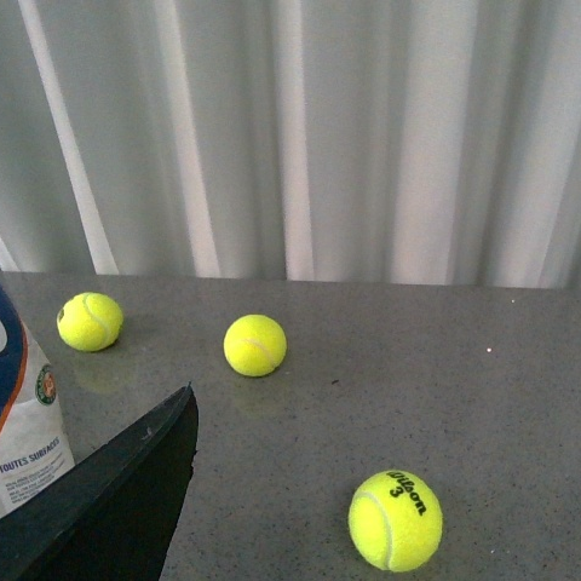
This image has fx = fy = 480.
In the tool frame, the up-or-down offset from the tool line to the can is 0.143 m down.
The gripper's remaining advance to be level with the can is 0.121 m.
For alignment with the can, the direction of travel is left.
